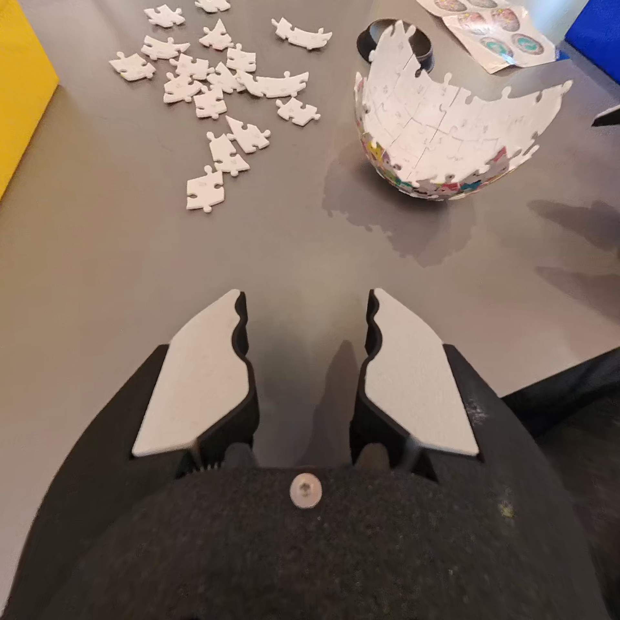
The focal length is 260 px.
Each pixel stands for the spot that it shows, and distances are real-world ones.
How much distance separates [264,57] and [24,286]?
0.291m

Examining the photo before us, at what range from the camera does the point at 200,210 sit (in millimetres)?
191

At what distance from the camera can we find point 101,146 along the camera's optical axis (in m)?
0.198

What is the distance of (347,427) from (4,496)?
16.9 centimetres

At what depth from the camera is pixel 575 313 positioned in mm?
201

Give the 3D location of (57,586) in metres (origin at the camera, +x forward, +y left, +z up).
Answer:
(0.041, 0.040, -0.044)

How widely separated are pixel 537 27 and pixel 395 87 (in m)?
0.375

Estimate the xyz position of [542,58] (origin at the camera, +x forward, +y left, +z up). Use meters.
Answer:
(0.335, -0.300, 0.324)

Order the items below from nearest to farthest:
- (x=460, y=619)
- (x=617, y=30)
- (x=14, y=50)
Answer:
(x=460, y=619), (x=14, y=50), (x=617, y=30)

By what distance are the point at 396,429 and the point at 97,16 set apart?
1.398ft

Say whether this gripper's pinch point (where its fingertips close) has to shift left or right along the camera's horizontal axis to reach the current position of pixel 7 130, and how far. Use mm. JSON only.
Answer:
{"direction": "left", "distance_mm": 198}

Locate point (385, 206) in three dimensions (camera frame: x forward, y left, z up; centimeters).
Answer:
(21.5, -6.3, 8.5)

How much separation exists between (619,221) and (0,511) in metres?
0.484

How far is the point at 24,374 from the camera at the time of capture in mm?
140

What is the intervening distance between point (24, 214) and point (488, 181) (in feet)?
1.009

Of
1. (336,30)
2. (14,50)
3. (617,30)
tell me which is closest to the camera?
(14,50)

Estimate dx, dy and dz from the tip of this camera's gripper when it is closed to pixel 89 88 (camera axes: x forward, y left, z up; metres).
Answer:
(0.074, 0.182, 0.174)

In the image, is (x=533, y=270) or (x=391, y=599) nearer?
(x=391, y=599)

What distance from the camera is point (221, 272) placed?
0.576 feet

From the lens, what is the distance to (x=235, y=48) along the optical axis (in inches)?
10.12

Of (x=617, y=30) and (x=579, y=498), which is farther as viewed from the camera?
(x=617, y=30)

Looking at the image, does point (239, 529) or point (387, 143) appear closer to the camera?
point (239, 529)

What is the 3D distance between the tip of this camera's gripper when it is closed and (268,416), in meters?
0.074

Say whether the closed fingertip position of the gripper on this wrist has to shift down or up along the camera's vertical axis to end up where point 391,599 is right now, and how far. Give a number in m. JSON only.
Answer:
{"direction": "down", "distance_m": 0.051}

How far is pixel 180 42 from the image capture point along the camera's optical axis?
0.253m

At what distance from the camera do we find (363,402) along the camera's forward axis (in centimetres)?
7.1

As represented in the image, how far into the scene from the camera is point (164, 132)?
0.211 metres
